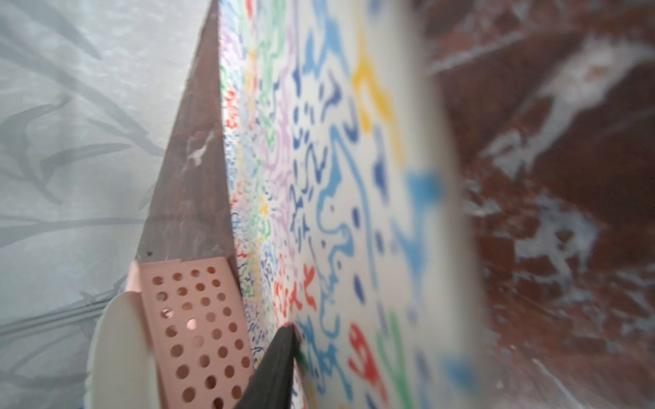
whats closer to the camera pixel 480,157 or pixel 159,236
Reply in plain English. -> That would be pixel 480,157.
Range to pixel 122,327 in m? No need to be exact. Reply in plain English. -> Estimated at 0.15 meters.
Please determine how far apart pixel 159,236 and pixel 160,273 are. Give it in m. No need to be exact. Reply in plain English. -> Roughly 0.29 meters.
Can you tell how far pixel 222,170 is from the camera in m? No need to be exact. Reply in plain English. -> Its depth is about 0.26 meters.
